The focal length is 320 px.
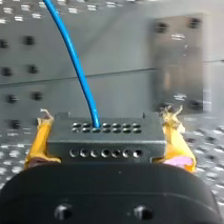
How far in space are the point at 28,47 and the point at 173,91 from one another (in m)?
0.17

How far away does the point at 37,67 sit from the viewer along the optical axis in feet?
1.22

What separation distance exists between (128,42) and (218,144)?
0.495ft

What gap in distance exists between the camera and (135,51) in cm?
35.1

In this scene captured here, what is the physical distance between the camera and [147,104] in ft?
1.18

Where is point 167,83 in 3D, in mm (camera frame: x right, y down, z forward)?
(61, -31, 349)

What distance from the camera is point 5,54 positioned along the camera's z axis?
374mm

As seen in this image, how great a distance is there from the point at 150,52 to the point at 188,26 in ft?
0.15

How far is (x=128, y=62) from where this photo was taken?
1.164 feet

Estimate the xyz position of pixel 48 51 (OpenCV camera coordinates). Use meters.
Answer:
(-0.073, -0.070, 0.366)

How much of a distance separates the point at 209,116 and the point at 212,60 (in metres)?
0.06

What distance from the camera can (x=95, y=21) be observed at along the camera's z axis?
0.35 m

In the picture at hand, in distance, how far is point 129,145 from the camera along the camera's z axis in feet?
0.36

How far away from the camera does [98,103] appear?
0.37 metres

